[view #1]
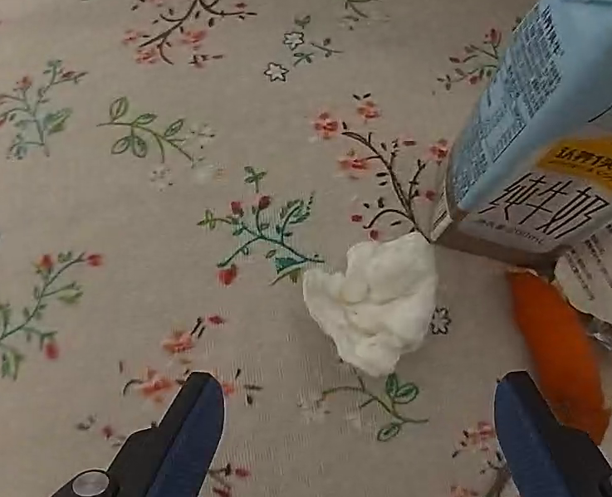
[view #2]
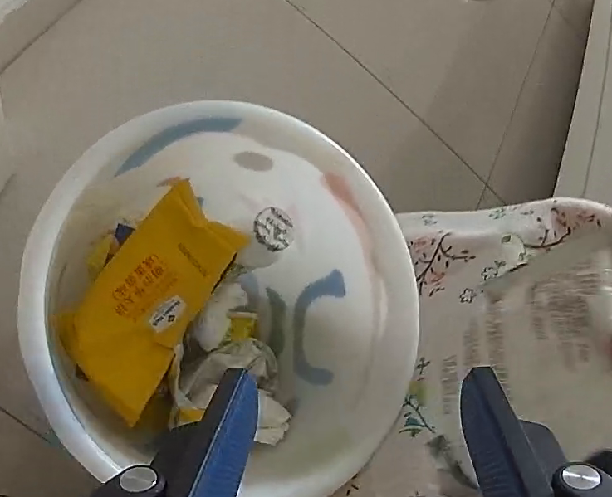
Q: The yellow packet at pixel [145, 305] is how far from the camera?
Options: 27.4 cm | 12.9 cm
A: 27.4 cm
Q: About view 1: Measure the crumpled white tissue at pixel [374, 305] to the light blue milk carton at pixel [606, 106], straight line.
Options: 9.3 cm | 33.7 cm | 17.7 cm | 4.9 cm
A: 9.3 cm
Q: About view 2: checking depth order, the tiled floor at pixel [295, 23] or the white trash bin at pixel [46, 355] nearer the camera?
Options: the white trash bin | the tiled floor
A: the white trash bin
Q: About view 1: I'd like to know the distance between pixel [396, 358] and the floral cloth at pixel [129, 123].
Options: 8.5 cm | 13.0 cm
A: 13.0 cm
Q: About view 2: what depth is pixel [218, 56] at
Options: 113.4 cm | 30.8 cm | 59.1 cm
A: 59.1 cm
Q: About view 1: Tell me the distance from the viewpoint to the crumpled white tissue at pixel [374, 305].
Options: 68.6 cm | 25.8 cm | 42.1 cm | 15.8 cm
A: 15.8 cm
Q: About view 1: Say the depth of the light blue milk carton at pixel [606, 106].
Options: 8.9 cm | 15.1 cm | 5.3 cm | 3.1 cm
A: 8.9 cm
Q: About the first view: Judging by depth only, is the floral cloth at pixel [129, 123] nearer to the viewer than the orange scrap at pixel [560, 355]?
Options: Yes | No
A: No
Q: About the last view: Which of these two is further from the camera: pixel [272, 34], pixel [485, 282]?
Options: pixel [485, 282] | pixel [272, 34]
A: pixel [272, 34]
